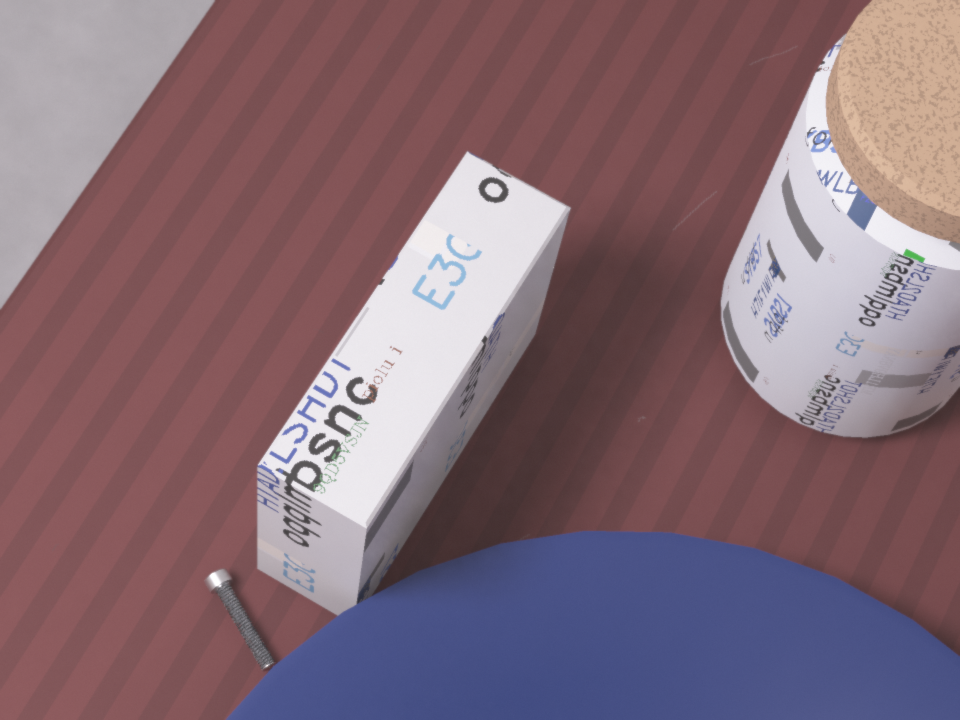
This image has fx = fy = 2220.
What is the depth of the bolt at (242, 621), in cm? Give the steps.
Real span ≈ 2.7 cm
Edges: (214, 572), (268, 668)
Span in the image = √((268 − 214)² + (668 − 572)²) = 110 px
Depth = focal length × real span ÷ span in the image = 2220 × 2.7 ÷ 110 = 54.5 cm
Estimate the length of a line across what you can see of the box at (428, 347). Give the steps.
Real span ≈ 11.4 cm
Edges: (282, 582), (529, 186)
Span in the image = √((529 − 282)² + (582 − 186)²) = 467 px
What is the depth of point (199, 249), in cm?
57.7
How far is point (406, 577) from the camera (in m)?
0.546
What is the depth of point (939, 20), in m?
0.477
